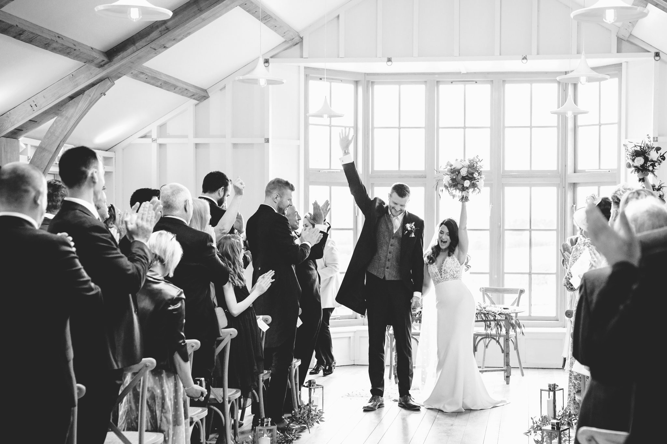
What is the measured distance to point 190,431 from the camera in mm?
3297

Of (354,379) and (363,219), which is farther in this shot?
(363,219)

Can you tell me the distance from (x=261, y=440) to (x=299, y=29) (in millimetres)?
5327

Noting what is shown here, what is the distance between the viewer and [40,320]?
7.21ft

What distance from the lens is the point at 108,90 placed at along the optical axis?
6.81 metres

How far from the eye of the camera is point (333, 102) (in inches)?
328

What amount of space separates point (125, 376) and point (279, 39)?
5.61 meters

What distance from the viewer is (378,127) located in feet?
27.8

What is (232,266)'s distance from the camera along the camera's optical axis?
4.06 meters

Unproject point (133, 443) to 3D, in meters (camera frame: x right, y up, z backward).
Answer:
(-0.86, -0.95, -2.87)

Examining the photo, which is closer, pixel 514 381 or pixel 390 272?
pixel 390 272

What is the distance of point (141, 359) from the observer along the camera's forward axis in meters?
2.79

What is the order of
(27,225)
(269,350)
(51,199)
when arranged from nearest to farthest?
(27,225)
(51,199)
(269,350)

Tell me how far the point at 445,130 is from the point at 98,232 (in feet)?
21.0

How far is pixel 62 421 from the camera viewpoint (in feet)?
7.30

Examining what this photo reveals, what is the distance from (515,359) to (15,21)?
6243 millimetres

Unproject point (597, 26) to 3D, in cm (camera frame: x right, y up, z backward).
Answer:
(303, 225, -769)

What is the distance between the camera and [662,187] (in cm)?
541

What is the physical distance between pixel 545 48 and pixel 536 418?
14.4 feet

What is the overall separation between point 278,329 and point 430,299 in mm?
1932

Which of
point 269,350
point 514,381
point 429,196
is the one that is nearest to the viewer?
point 269,350

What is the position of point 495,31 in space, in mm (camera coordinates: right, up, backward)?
(1886, 2222, -7797)

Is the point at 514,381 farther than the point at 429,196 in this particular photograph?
No
